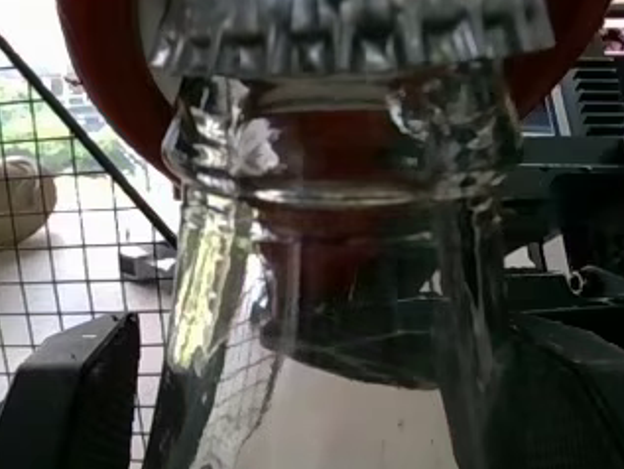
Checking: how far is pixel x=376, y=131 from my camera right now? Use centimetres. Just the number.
7.1
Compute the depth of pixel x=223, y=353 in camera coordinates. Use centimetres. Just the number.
7.5
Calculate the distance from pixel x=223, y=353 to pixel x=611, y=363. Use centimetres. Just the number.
3.9
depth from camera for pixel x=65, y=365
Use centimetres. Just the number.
7.9
